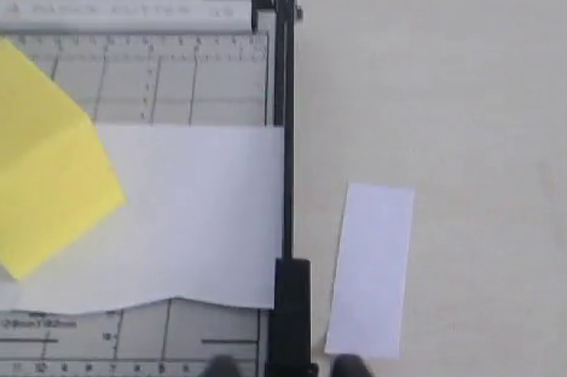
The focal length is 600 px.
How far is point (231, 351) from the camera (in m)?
0.251
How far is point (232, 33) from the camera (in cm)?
34.1
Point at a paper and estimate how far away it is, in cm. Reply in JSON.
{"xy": [368, 302], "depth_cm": 30.2}
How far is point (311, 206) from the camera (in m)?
0.331
